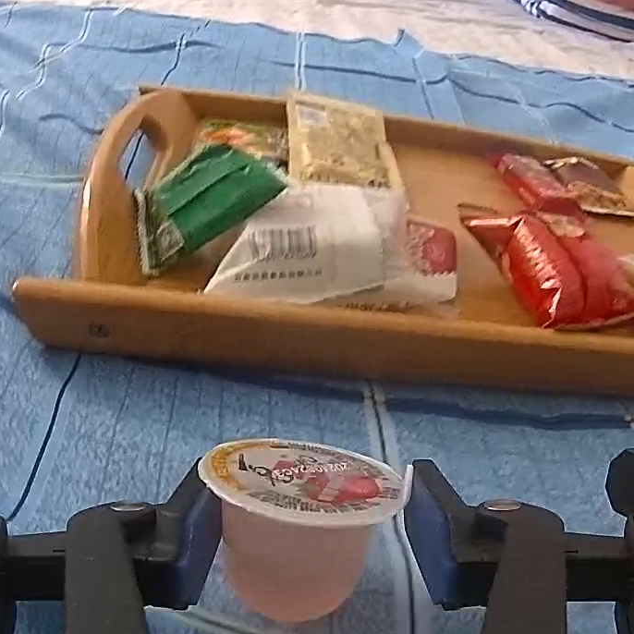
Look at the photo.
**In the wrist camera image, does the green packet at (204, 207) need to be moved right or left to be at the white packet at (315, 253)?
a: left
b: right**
b

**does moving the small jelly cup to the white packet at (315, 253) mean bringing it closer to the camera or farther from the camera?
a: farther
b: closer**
a

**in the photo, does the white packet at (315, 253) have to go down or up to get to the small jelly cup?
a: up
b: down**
b

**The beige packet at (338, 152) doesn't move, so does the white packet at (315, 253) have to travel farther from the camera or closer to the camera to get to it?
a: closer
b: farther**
b

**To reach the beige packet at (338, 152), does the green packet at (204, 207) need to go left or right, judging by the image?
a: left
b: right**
b

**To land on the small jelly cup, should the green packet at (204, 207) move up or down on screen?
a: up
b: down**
b

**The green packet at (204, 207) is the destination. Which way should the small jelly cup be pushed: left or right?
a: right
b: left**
b

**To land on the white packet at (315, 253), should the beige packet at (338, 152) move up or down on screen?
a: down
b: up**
a

